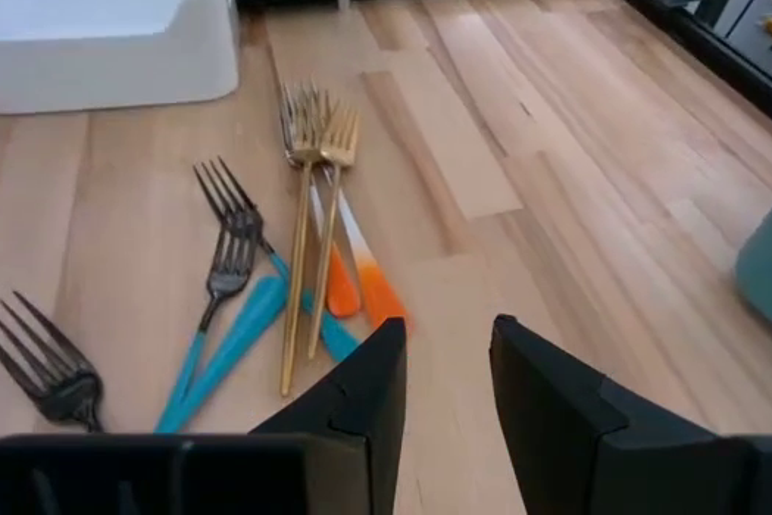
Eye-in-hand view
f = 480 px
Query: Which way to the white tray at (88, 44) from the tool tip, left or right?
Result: left
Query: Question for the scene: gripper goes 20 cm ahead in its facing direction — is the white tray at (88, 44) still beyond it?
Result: yes
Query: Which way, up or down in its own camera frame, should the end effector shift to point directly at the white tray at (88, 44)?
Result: up
